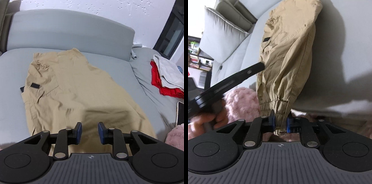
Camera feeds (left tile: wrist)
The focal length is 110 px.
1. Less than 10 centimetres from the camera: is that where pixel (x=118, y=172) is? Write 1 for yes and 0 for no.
1
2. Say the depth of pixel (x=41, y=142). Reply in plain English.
The depth of pixel (x=41, y=142) is 7.0 centimetres.
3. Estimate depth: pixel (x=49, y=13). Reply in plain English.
Pixel (x=49, y=13) appears at a camera distance of 45.8 centimetres.
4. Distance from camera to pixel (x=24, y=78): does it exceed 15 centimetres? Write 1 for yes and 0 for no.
1
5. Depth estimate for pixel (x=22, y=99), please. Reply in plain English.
Pixel (x=22, y=99) sits 26.5 centimetres from the camera.
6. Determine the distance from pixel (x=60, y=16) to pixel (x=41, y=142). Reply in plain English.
The estimated distance from pixel (x=41, y=142) to pixel (x=60, y=16) is 66.4 centimetres.
